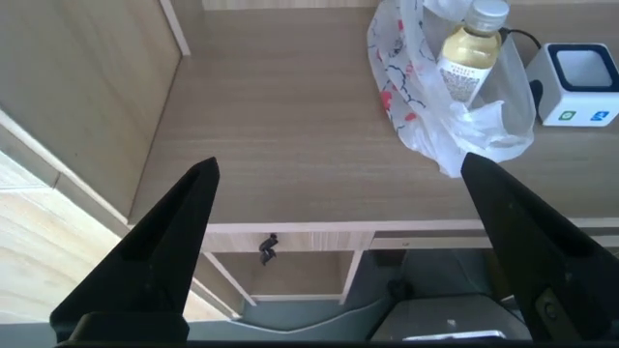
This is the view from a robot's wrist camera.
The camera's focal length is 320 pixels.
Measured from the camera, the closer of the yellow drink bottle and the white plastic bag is the yellow drink bottle.
